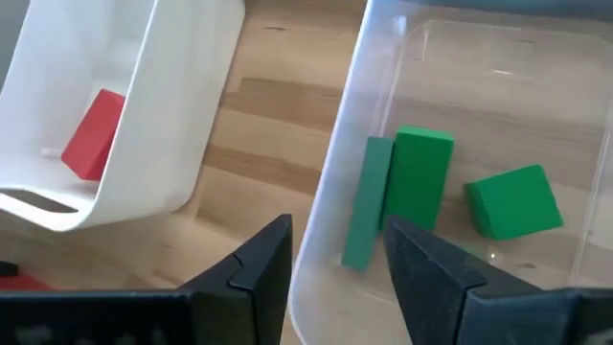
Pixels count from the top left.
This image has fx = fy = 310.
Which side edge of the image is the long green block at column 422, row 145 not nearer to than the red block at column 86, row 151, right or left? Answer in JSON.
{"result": "left"}
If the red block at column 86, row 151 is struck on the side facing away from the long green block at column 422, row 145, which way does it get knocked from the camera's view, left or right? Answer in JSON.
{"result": "right"}
